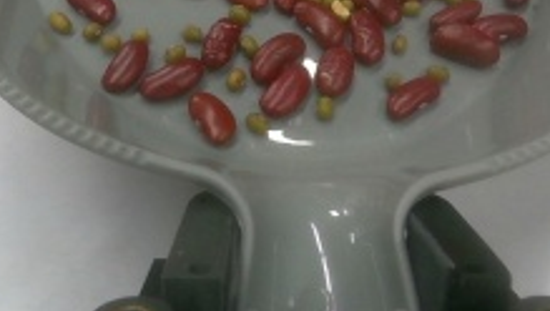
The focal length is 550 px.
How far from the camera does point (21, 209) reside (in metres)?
0.14

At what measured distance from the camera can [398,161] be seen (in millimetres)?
126

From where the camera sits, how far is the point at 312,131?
133mm

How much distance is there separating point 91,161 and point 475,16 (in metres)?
0.12

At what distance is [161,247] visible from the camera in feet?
0.47

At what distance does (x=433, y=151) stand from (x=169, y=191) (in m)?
0.07

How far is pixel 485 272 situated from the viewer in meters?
0.07

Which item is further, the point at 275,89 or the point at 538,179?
the point at 538,179

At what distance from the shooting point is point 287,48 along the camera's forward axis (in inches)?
5.58

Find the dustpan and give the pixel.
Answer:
[332,309]

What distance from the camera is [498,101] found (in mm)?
139

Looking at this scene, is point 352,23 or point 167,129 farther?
point 352,23

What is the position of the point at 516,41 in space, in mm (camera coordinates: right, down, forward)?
(68, -32, 157)

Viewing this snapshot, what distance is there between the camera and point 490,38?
14.9 cm

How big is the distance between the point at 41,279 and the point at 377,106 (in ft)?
0.31

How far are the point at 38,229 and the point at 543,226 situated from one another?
0.14m

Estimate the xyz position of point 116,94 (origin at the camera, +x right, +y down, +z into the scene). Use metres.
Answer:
(-0.039, -0.015, 0.136)
